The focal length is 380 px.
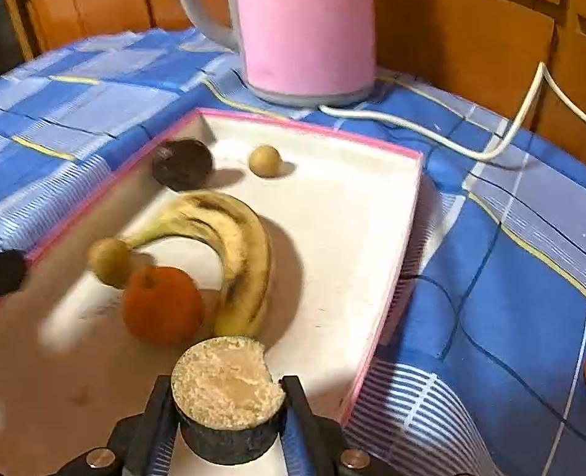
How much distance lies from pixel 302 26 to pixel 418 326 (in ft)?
0.91

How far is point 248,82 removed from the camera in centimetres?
38.5

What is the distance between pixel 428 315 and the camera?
180 mm

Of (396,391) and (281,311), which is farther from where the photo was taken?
(281,311)

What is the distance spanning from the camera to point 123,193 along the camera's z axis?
0.799 ft

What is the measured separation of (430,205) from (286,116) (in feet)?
0.55

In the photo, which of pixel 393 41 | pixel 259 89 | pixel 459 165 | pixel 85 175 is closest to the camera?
pixel 85 175

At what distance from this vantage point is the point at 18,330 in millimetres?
172

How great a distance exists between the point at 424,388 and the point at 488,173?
22.9cm

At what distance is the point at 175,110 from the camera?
1.109ft

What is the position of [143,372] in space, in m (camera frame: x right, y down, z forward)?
(-0.072, 0.065, 0.166)

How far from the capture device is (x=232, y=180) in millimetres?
277

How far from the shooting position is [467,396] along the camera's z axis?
159 millimetres

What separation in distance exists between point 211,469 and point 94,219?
0.563 ft

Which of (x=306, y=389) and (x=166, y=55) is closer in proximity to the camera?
(x=306, y=389)

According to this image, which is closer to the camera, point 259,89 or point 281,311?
point 281,311

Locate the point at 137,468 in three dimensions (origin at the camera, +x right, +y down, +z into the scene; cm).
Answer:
(-3.0, 4.7, 6.2)

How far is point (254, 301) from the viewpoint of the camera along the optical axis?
6.73 inches

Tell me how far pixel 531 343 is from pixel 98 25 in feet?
3.69

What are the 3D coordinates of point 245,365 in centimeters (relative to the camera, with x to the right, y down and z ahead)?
(-1.3, 3.7, 10.5)

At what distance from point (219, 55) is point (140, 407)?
486 millimetres

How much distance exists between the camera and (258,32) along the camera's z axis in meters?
0.33

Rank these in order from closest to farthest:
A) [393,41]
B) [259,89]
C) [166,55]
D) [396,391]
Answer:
[396,391]
[259,89]
[393,41]
[166,55]
